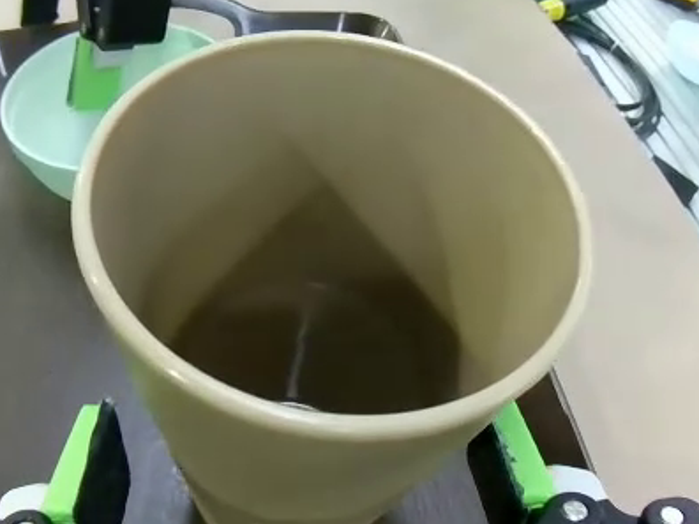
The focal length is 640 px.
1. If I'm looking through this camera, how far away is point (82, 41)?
Around 0.254 meters.
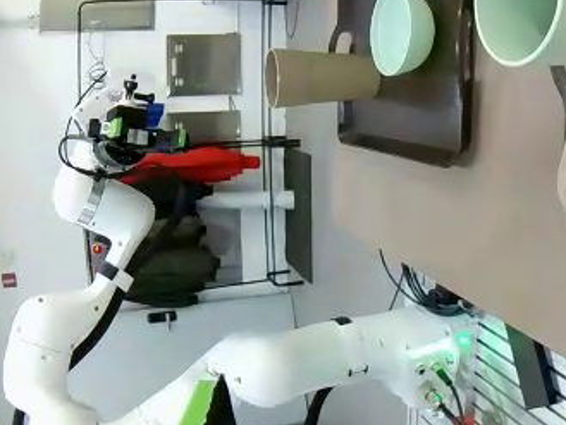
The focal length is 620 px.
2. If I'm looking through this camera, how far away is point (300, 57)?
Around 0.860 meters.
